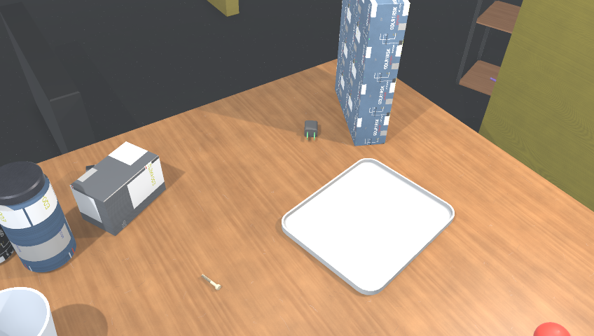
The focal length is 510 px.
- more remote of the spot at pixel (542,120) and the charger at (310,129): The spot at pixel (542,120).
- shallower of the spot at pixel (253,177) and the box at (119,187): The box at (119,187).
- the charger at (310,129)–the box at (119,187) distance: 353 mm.
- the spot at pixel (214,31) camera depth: 2744 mm.
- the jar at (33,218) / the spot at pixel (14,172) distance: 62 mm.
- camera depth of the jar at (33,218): 630 mm.
